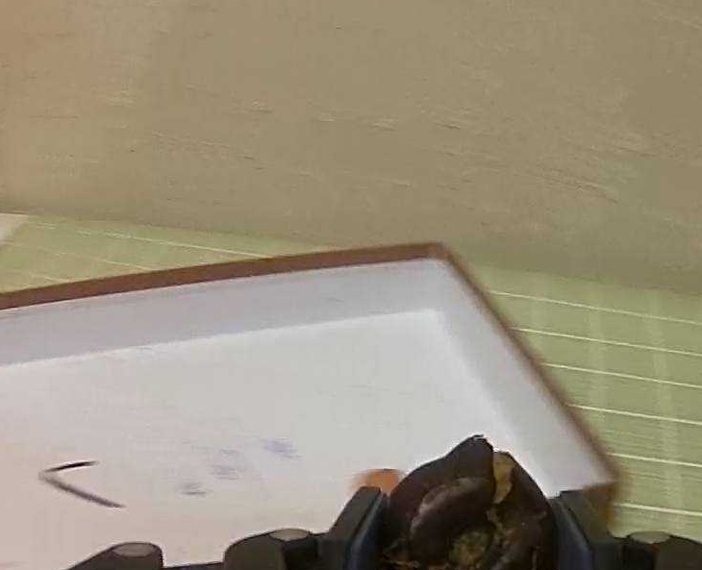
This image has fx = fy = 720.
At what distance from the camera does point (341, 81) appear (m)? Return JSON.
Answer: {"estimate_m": 0.470}
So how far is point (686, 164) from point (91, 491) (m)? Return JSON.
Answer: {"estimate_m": 0.395}
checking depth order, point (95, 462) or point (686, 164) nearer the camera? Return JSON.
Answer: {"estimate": "point (95, 462)"}
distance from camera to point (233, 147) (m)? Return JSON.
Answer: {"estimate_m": 0.514}
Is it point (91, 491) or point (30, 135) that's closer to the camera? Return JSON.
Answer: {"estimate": "point (91, 491)"}
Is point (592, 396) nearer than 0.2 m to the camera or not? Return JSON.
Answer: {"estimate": false}
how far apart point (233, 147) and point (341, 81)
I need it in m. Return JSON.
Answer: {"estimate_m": 0.097}
